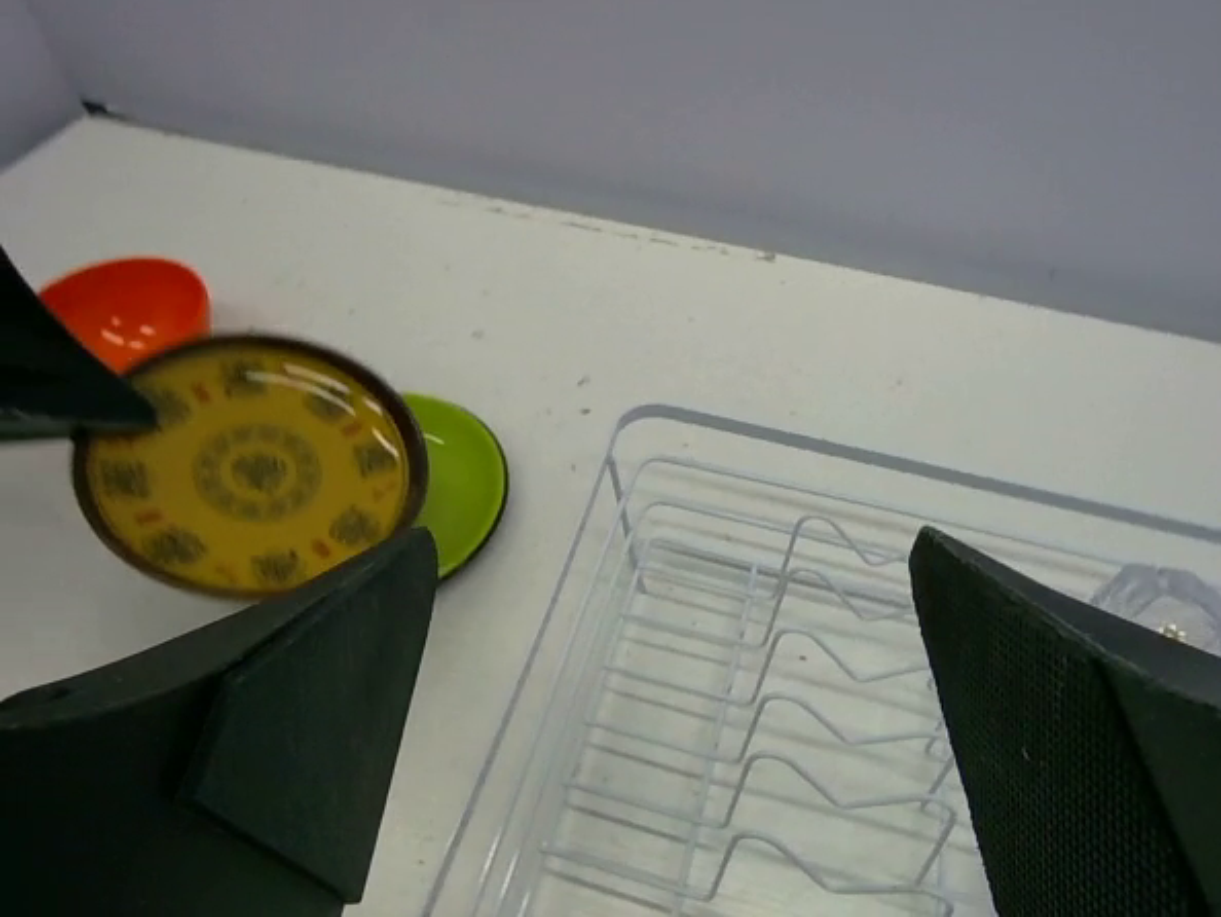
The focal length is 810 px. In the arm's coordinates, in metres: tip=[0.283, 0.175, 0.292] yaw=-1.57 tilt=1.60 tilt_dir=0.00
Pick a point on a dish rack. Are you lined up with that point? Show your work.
Dish rack: at (720, 747)
Where the gripper would land if lowered vertically: (653, 885)
Offset right in the image ~ 0.032 m
Offset up in the image ~ 0.063 m
Image right, in the arm's axes = (cos(yaw), sin(yaw)) = (cos(-1.57), sin(-1.57)) = (0.001, -1.000)
Image up, in the arm's axes = (-sin(yaw), cos(yaw)) = (1.000, 0.001)
Move = offset right * image right + offset up * image up = 0.032 * (0.001, -1.000) + 0.063 * (1.000, 0.001) = (0.063, -0.032) m
Goal = tip + move = (0.283, 0.175) + (0.063, -0.032) = (0.346, 0.143) m
Length of the move = sqrt(0.063**2 + (-0.032)**2) = 0.071 m
Lined up (within 0.02 m)? 0.071 >= 0.02, so no
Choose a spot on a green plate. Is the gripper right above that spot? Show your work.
Green plate: at (463, 506)
Where the gripper would land if lowered vertically: (653, 885)
Offset right in the image ~ -0.114 m
Offset up in the image ~ 0.194 m
Image right, in the arm's axes = (cos(yaw), sin(yaw)) = (cos(-1.57), sin(-1.57)) = (0.001, -1.000)
Image up, in the arm's axes = (-sin(yaw), cos(yaw)) = (1.000, 0.001)
Move = offset right * image right + offset up * image up = -0.114 * (0.001, -1.000) + 0.194 * (1.000, 0.001) = (0.194, 0.114) m
Goal = tip + move = (0.283, 0.175) + (0.194, 0.114) = (0.477, 0.289) m
Length of the move = sqrt(0.194**2 + 0.114**2) = 0.225 m
Lined up (within 0.02 m)? 0.225 >= 0.02, so no
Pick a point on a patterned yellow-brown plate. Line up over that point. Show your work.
Patterned yellow-brown plate: at (280, 465)
Where the gripper would land if lowered vertically: (653, 885)
Offset right in the image ~ -0.188 m
Offset up in the image ~ 0.166 m
Image right, in the arm's axes = (cos(yaw), sin(yaw)) = (cos(-1.57), sin(-1.57)) = (0.001, -1.000)
Image up, in the arm's axes = (-sin(yaw), cos(yaw)) = (1.000, 0.001)
Move = offset right * image right + offset up * image up = -0.188 * (0.001, -1.000) + 0.166 * (1.000, 0.001) = (0.166, 0.188) m
Goal = tip + move = (0.283, 0.175) + (0.166, 0.188) = (0.449, 0.363) m
Length of the move = sqrt(0.166**2 + 0.188**2) = 0.251 m
Lined up before moving (within 0.02 m)? 0.251 >= 0.02, so no
